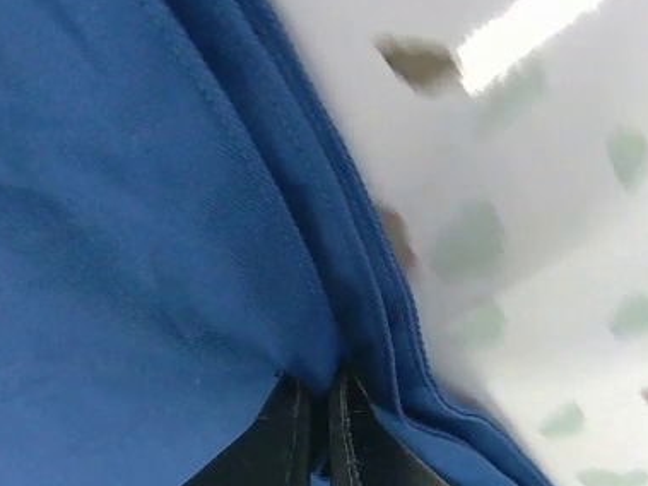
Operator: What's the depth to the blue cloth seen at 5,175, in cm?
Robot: 12
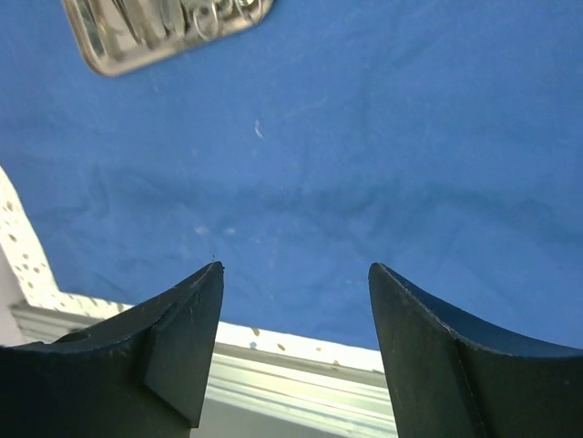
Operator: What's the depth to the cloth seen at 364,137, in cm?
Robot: 30
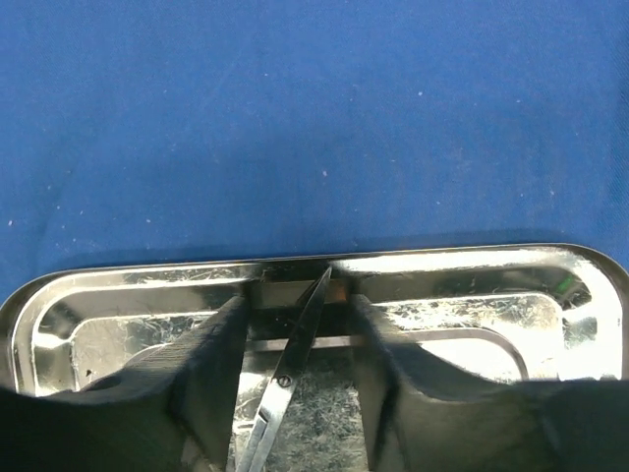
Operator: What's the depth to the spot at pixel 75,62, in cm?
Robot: 14
